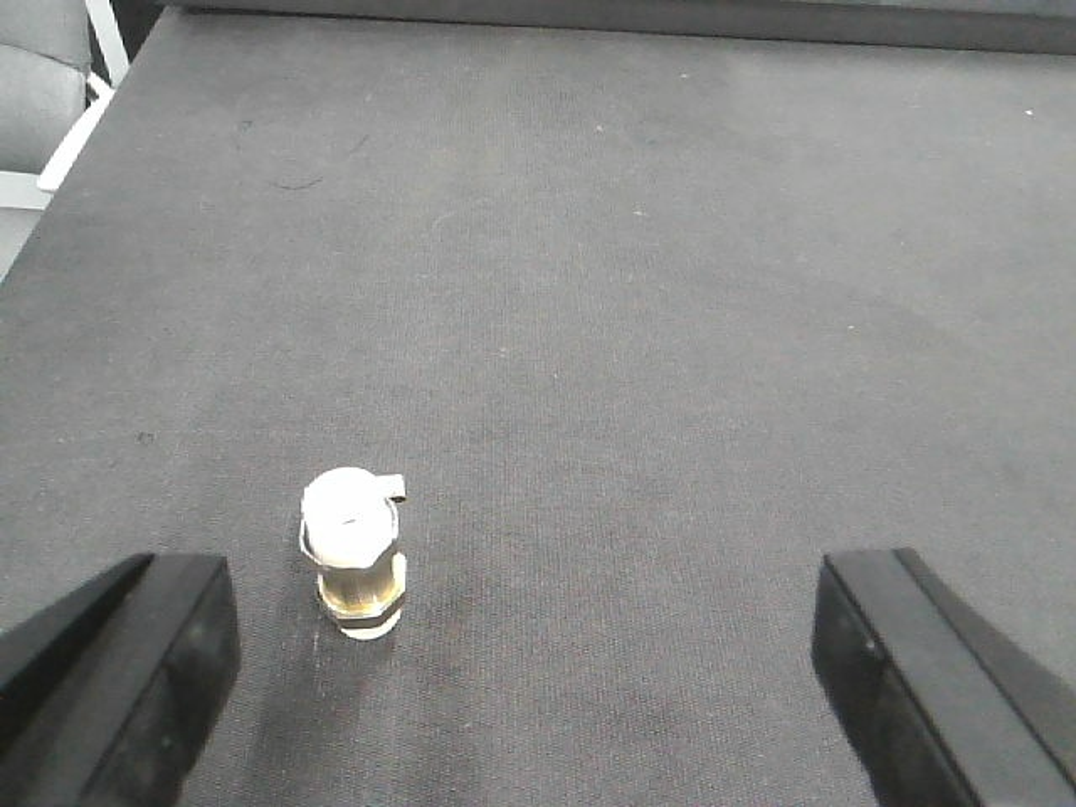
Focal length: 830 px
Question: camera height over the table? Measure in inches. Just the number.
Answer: 15

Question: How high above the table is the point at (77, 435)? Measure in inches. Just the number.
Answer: 0

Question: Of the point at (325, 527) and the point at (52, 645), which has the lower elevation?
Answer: point at (325, 527)

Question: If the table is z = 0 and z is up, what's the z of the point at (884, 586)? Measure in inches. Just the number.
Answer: 12

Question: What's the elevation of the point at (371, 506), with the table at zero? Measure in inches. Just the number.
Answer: 3

